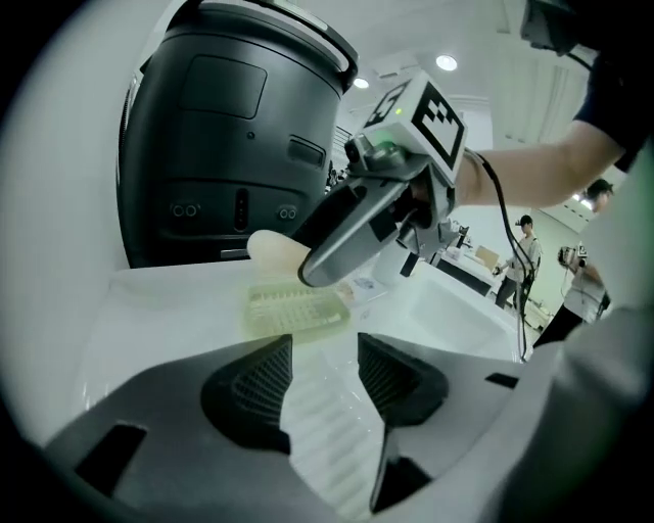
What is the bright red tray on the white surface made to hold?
The tray isn't red; it's pale yellow-green.
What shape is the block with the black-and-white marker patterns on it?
It is shaped like a cube with flat, square faces.
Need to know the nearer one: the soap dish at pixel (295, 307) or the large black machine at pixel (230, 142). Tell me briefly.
The soap dish.
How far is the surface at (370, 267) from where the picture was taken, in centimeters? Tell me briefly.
About 32.0 cm.
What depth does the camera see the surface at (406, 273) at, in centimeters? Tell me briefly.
About 35.9 cm from the camera.
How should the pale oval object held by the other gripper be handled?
Hold it with a gentle but steady grip so it doesn't slip or get squashed.
